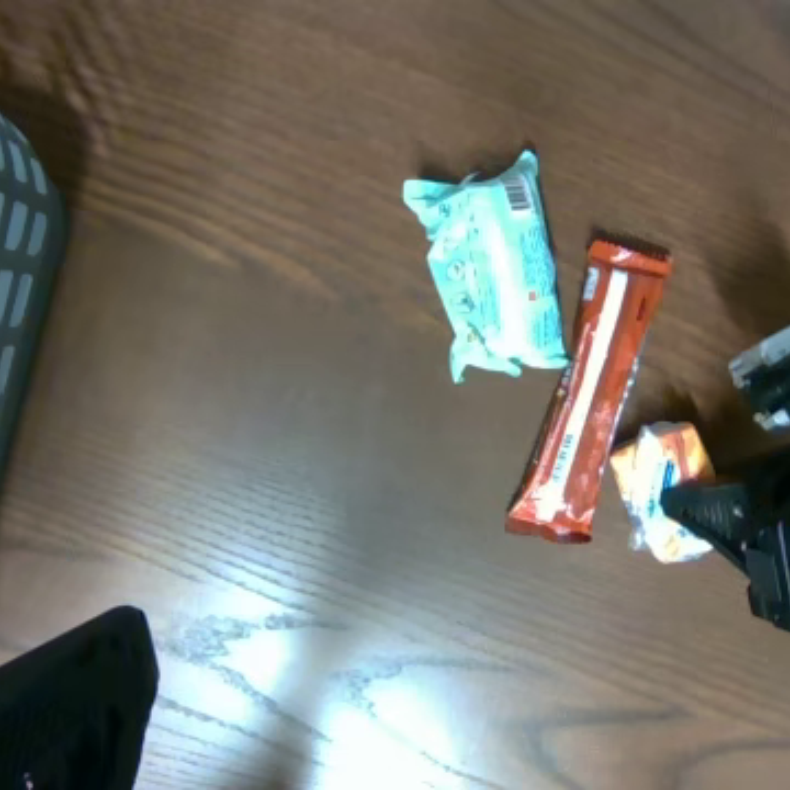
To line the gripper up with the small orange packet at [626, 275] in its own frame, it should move 0.078 meters to the right and 0.048 meters down.
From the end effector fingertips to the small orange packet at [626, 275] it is 0.346 meters.
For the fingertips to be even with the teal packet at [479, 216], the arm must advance 0.318 meters.
